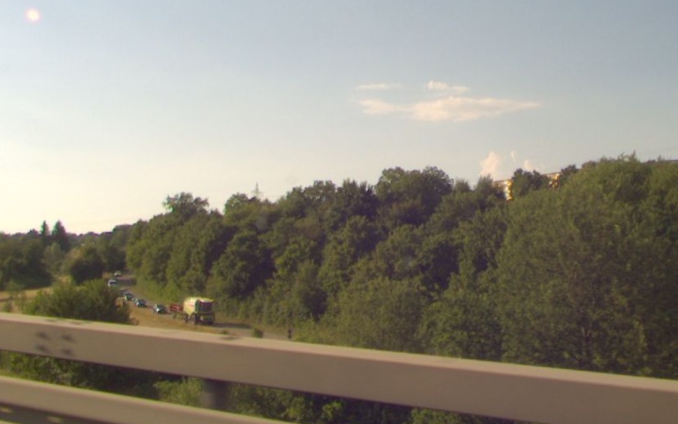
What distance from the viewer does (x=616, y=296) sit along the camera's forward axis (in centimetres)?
2930

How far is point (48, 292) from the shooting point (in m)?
67.0

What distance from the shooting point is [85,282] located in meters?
70.4

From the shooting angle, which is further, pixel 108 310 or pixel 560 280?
pixel 108 310

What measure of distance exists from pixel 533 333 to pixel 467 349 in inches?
108

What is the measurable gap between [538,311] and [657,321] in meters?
4.04

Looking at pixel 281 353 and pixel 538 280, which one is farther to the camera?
pixel 281 353

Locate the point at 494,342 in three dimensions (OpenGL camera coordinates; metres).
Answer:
(6.00, -4.78, -33.12)

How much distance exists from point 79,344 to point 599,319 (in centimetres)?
4672

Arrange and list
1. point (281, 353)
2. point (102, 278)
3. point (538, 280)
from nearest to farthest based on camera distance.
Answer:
1. point (538, 280)
2. point (281, 353)
3. point (102, 278)

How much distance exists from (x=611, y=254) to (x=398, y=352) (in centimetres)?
1410

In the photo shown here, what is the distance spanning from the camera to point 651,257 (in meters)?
31.1

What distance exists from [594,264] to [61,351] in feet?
151

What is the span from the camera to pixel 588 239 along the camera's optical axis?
31118 millimetres

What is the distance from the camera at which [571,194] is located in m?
34.9

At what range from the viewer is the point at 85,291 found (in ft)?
228

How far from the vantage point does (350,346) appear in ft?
147

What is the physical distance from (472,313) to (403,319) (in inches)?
433

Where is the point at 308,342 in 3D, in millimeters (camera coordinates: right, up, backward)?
(-1521, -6390, -44581)

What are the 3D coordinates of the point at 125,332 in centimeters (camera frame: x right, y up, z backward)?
(-1592, -866, -6625)

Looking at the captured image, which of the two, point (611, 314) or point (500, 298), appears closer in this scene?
point (611, 314)

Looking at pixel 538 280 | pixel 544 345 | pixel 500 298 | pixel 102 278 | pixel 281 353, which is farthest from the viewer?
pixel 102 278

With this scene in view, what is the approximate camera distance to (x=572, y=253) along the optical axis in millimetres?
31200
